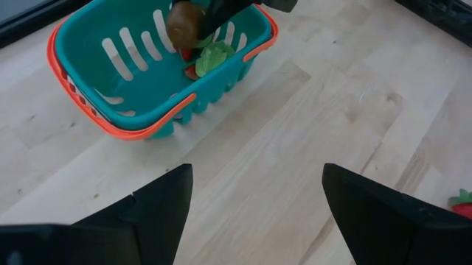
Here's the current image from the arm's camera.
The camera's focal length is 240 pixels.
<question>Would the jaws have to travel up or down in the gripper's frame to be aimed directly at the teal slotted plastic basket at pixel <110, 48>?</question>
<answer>up</answer>
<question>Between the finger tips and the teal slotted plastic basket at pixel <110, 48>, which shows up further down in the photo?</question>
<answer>the finger tips</answer>
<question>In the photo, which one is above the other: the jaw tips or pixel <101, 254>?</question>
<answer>the jaw tips</answer>
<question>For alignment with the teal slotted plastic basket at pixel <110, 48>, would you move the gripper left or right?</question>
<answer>left</answer>
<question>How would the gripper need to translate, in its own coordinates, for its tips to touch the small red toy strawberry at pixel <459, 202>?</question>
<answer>277 mm right, 133 mm down and 163 mm forward</answer>
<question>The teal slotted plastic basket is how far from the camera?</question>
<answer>304 mm</answer>
